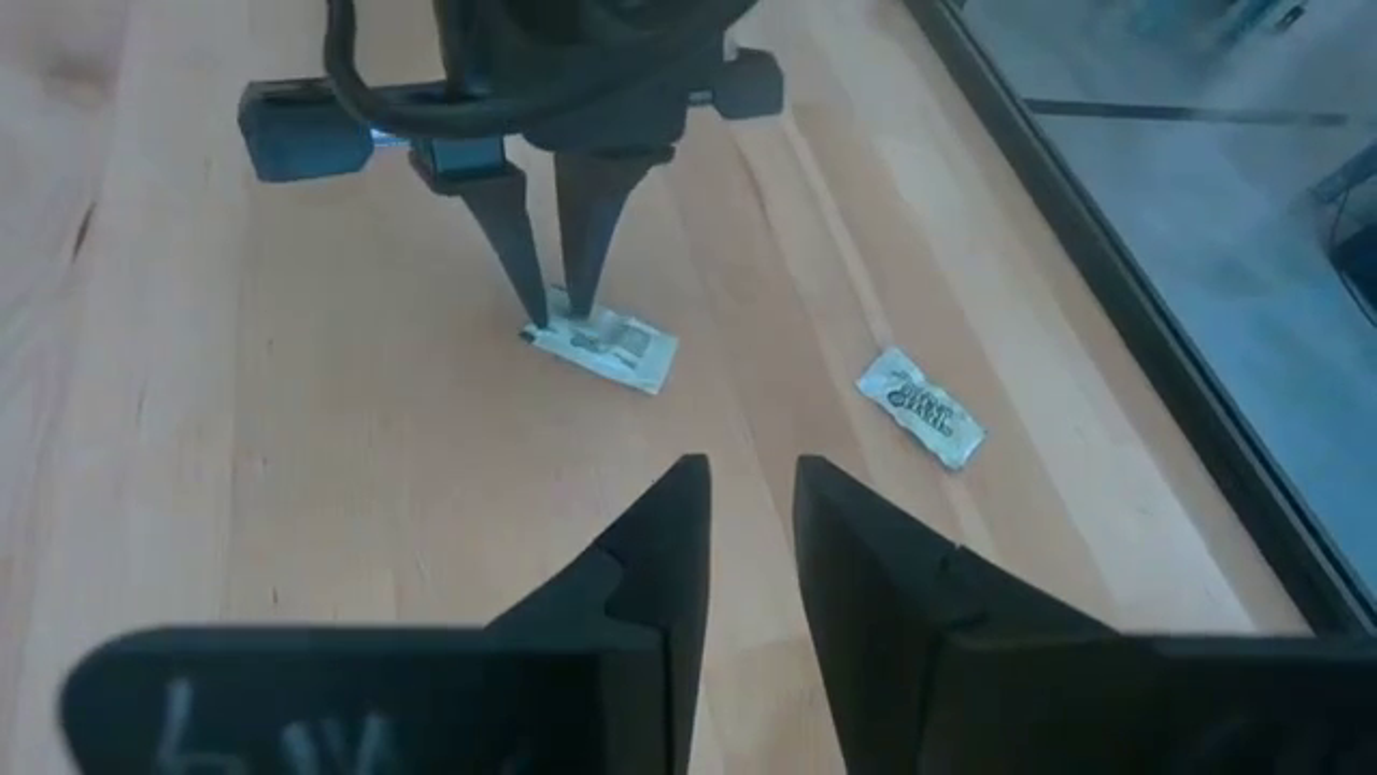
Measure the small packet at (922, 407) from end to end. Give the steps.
Actual size ≈ 6.1 cm
Edge pixels: (872, 364), (974, 453)
Apparent size = √((974 − 872)² + (453 − 364)²) = 135 px
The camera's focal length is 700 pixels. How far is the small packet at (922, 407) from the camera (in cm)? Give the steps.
Distance = focal length × actual size / apparent size = 700 × 6.1 / 135 = 31.6 cm
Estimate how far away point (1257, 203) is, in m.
2.238
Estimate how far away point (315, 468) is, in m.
0.239
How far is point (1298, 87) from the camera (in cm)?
274.8
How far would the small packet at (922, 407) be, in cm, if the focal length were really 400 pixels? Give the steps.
Distance = focal length × actual size / apparent size = 400 × 6.1 / 135 = 18.1 cm
